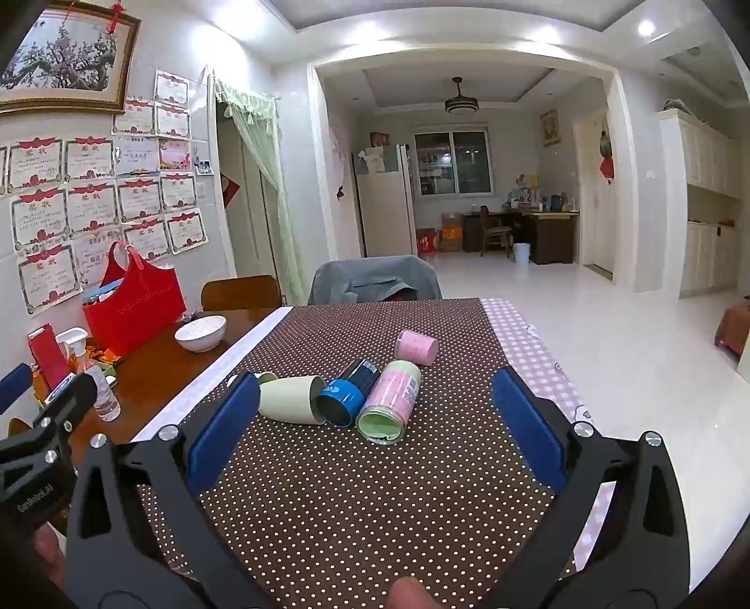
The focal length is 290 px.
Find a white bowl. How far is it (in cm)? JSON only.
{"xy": [196, 341], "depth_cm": 66.1}
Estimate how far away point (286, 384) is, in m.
0.413
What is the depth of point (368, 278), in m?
1.142
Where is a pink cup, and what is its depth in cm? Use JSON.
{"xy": [415, 347], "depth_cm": 53.5}
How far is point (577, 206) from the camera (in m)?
3.180
